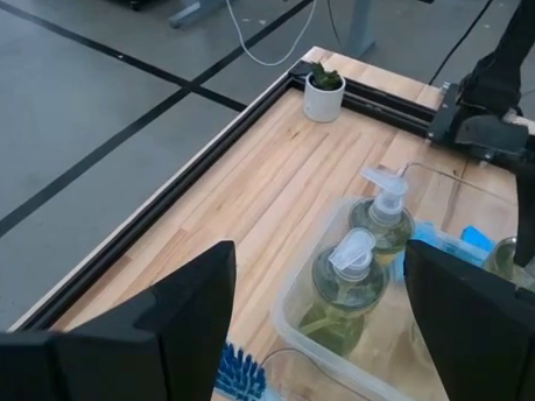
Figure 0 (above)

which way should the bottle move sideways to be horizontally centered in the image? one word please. left
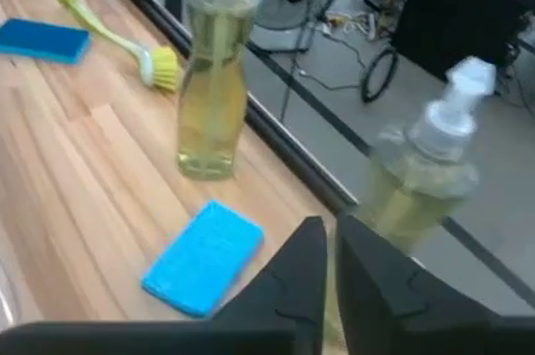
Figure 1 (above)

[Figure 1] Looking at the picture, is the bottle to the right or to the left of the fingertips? right
